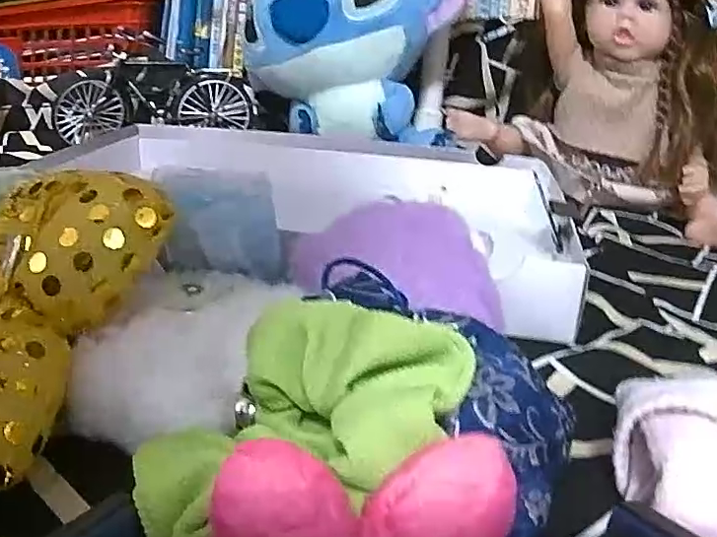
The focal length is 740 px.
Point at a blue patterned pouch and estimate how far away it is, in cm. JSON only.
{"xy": [509, 403], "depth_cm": 19.8}
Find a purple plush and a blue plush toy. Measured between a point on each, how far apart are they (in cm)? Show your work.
Purple plush: at (421, 247), depth ≈ 26.5 cm
Blue plush toy: at (339, 25), depth ≈ 49.6 cm
Offset across the image ≈ 19.4 cm
Depth offset = 49.6 - 26.5 = 23.1 cm
Distance = √(offset across the image² + depth offset²) = √(19.4² + 23.1²) = 30.2 cm
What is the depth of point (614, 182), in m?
0.552
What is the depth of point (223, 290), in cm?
23.6
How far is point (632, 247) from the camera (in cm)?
45.1
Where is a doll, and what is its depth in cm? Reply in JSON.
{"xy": [640, 109], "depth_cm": 52.5}
